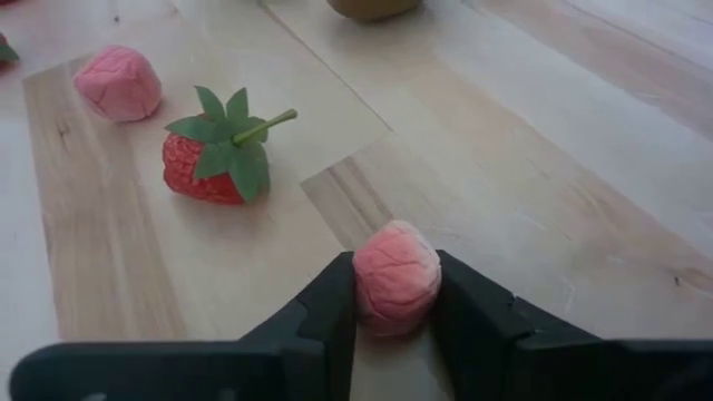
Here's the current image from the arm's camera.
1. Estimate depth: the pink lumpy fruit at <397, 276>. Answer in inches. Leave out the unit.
3.5
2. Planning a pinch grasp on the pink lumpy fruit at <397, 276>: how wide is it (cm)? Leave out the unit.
2.5
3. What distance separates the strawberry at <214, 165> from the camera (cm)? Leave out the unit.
11.5
